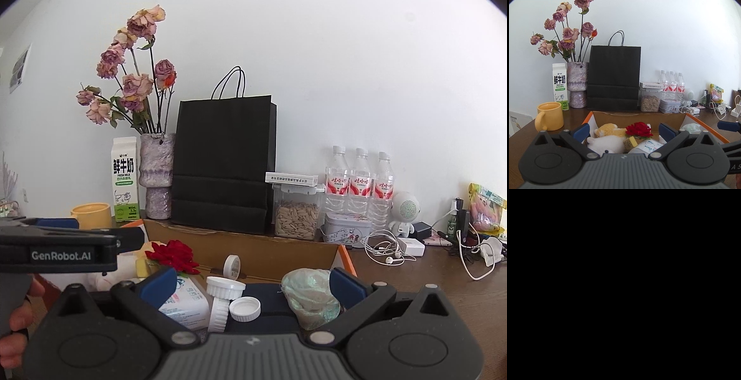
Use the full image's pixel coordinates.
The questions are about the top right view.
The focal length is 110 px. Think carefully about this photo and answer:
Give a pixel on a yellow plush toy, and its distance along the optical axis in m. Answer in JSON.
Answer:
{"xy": [610, 128], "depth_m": 0.257}

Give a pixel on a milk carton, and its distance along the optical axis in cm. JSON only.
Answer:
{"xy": [559, 85], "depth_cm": 45.0}

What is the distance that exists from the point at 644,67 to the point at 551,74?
23.78 inches

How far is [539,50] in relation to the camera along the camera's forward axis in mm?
341

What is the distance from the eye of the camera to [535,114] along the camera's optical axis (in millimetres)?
638

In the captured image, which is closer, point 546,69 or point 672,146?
point 672,146

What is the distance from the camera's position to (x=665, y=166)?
48 mm

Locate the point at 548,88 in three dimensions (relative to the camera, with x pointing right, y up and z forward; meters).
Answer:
(-0.513, 0.061, 0.607)

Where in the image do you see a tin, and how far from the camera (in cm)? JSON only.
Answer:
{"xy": [669, 105], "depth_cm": 53.5}

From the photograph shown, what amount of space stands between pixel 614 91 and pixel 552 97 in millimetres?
452

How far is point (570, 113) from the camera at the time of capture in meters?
0.459

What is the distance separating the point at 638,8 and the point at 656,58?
366mm

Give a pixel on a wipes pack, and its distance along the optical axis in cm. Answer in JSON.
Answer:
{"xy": [650, 146], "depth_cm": 19.3}

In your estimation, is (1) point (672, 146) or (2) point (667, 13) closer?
(1) point (672, 146)

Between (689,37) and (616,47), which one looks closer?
(616,47)

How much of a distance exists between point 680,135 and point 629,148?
136 millimetres

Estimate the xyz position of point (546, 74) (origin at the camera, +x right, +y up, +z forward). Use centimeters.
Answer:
(-53.1, 15.7, 58.6)

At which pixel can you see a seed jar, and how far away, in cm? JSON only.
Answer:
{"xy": [649, 100], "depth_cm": 53.9}

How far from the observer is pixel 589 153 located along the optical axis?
60 mm

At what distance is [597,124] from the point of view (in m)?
0.328

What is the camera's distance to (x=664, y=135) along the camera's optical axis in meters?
0.117

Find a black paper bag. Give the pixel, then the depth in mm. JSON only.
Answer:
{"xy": [614, 77], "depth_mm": 515}

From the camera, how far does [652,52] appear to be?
0.603 meters
